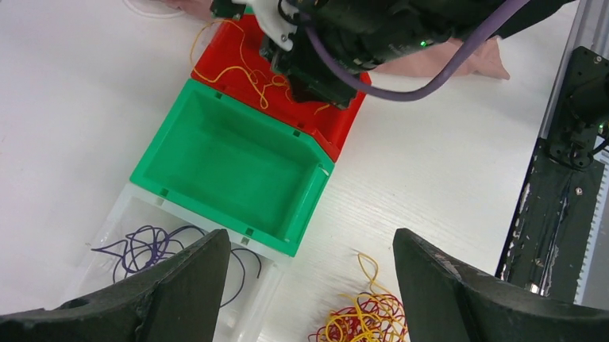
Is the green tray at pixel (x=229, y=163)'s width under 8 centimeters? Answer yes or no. no
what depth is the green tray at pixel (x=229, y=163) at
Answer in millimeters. ~417 millimeters
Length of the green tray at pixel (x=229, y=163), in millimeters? ~180 millimeters
